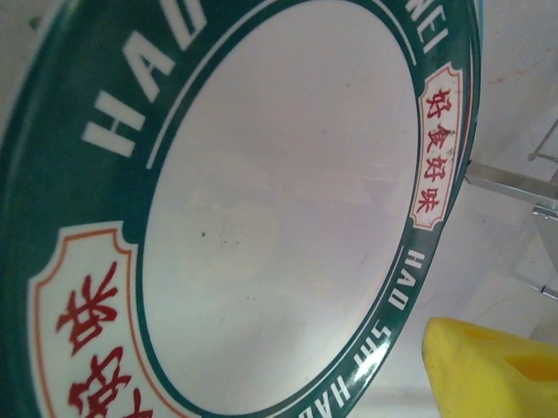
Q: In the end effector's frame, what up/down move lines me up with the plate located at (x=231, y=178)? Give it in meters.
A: up: 0.032 m
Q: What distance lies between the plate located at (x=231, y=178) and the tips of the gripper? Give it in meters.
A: roughly 0.051 m
